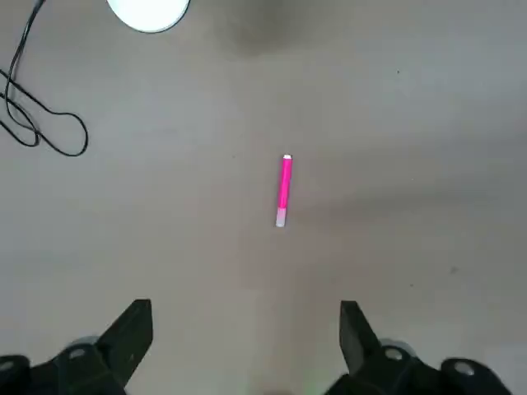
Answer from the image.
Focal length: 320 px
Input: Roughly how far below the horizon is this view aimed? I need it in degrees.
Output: 79
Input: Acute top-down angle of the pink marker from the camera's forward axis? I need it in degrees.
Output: 7
